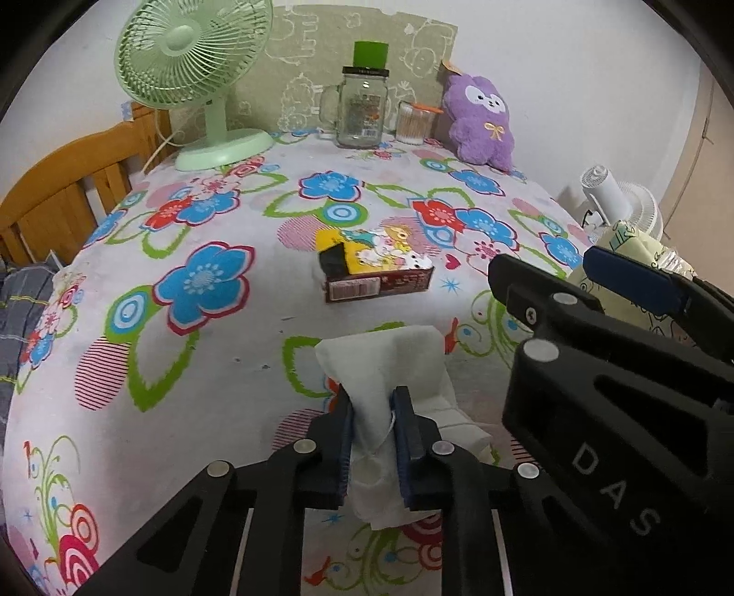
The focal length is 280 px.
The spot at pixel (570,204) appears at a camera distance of 26 in.
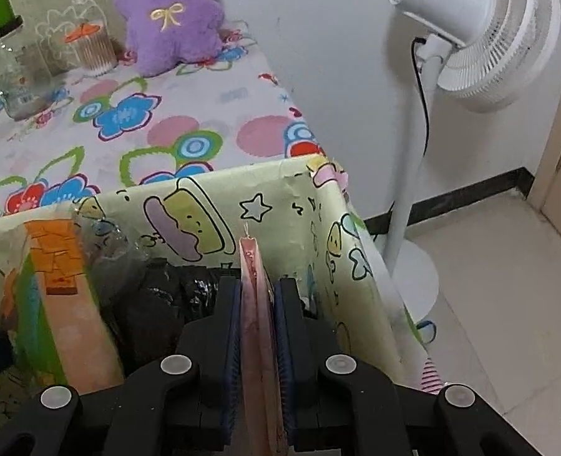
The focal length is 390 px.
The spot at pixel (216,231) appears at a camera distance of 7 in.
